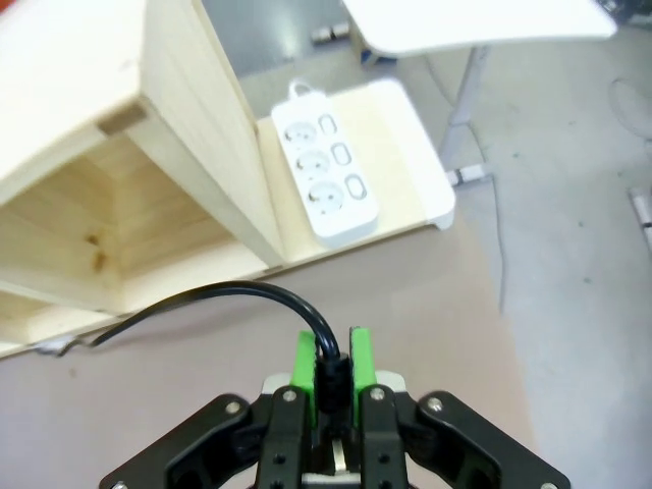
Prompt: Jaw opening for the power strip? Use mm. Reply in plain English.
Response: Roughly 67 millimeters.

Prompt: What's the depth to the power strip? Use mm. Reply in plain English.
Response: The camera is 379 millimeters from the power strip.

